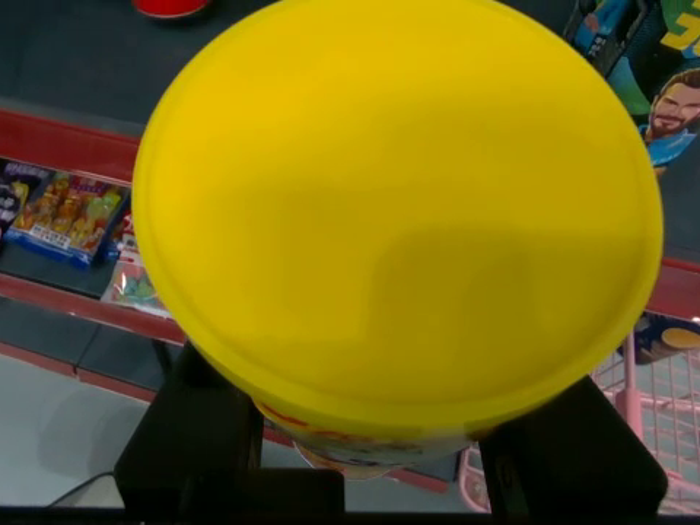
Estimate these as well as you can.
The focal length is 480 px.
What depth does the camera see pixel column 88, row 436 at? About 110.4 cm
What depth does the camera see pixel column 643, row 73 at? About 23.0 cm
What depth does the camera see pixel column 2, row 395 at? About 113.8 cm
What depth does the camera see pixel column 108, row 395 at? About 113.9 cm
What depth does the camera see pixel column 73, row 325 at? About 112.4 cm
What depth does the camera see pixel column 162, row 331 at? About 73.3 cm
